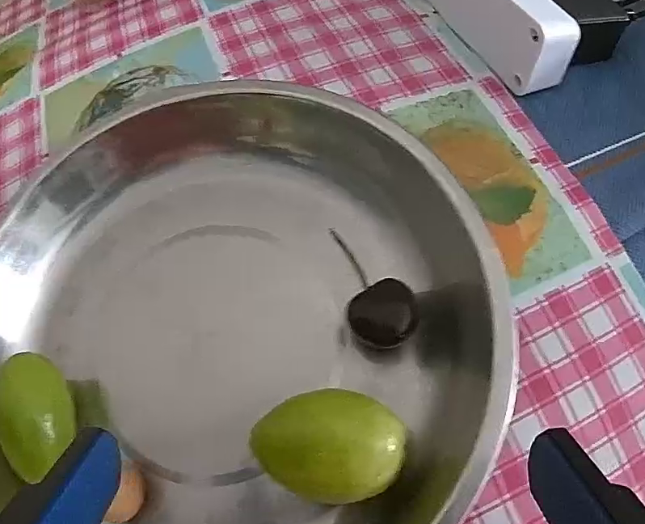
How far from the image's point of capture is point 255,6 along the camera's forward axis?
0.950ft

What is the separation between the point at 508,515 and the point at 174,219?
0.191 meters

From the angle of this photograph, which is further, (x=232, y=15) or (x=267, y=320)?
(x=232, y=15)

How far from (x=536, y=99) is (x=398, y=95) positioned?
0.077 metres

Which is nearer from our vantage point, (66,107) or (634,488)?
(634,488)

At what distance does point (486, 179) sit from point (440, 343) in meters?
0.086

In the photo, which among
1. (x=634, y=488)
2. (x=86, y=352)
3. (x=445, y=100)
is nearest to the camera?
(x=634, y=488)

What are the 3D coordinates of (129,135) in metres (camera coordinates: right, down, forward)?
(-0.091, -0.061, 0.217)

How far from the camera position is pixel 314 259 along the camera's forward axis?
211 mm

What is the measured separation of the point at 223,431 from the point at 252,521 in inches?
1.47

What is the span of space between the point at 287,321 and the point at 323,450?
0.216 ft

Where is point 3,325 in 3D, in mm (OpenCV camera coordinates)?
(-146, 27, 192)

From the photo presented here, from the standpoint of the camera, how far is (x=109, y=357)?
198 millimetres

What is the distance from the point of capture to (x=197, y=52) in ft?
0.904

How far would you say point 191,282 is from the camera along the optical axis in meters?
0.211

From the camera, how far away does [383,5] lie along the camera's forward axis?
0.927 feet

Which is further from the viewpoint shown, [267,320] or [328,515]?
[267,320]

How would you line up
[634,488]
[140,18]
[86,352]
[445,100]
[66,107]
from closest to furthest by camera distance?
[634,488]
[86,352]
[445,100]
[66,107]
[140,18]

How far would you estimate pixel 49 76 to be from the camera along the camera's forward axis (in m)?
0.283

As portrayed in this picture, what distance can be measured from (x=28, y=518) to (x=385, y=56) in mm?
268

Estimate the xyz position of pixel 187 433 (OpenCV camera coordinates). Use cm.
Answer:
(-5.3, 6.7, 18.2)

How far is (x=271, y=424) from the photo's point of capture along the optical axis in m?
0.158

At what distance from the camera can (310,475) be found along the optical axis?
146mm
